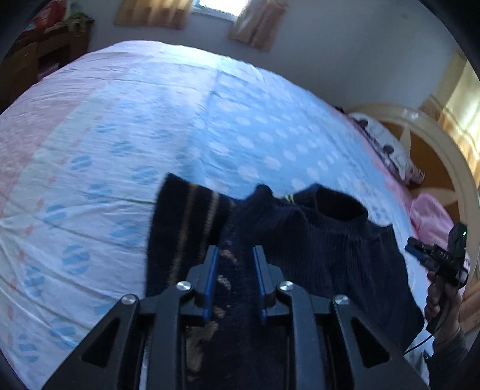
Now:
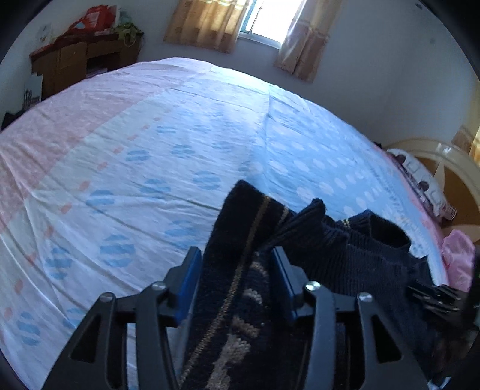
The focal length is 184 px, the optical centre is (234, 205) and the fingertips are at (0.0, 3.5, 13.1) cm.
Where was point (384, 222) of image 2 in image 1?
[336, 194]
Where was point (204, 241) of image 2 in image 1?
[145, 236]
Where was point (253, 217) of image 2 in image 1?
[184, 206]
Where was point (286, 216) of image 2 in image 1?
[218, 201]
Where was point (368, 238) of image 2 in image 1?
[320, 215]
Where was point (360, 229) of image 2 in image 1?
[308, 205]
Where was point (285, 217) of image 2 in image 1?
[217, 202]
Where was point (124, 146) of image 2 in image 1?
[69, 154]
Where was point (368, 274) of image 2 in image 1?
[325, 253]
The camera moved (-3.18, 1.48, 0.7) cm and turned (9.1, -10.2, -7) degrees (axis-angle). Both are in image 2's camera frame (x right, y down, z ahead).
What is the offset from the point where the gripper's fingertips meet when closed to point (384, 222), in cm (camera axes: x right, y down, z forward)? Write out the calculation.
Same point in image 1: (336, 194)
Lens distortion: too large to triangulate
Depth by eye: about 19.6 cm
Right of the camera: about 21.3 cm
Down from the camera: about 2.4 cm
From the fingertips = (right, down, depth) - fingertips = (21.3, 2.4, 19.6) - (0.0, 3.5, 13.1) = (21.3, -1.1, 6.5) cm
Between the fingers? no
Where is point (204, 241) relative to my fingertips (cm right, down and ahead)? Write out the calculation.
Same point in image 1: (145, 236)
Lens distortion: too large to triangulate
Depth by eye: about 15.0 cm
Right of the camera = (x - centre x) * depth / focal length = (204 - 234) * 15.0 / 184 = -2.4 cm
Down from the camera = (y - centre y) * depth / focal length = (241 - 205) * 15.0 / 184 = 2.9 cm
From the fingertips = (right, down, depth) - fingertips = (-2.4, 2.9, 15.0) - (0.0, 3.5, 13.1) = (-2.4, -0.6, 1.9) cm
Between the fingers? no
